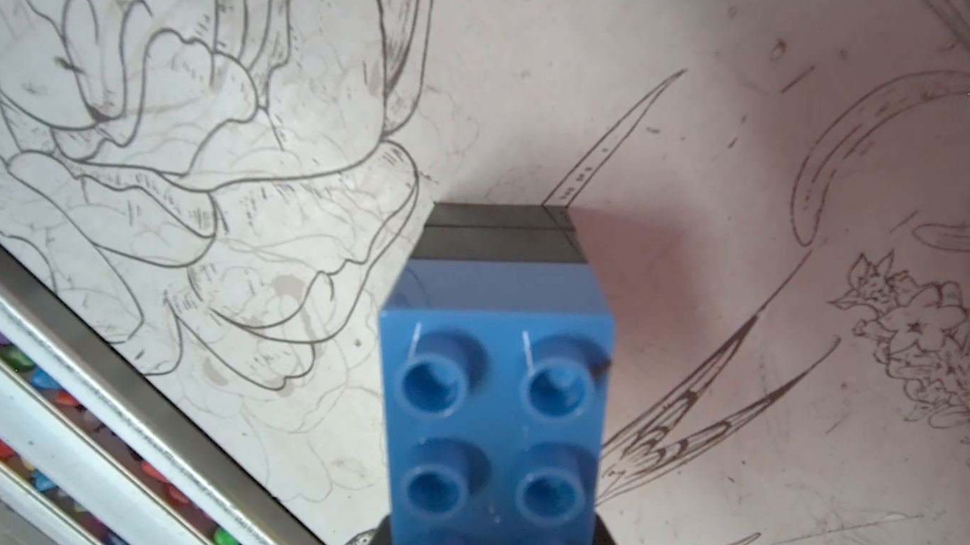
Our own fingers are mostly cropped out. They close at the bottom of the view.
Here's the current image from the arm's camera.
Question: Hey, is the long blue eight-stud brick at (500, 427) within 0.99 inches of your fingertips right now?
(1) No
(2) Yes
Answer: 1

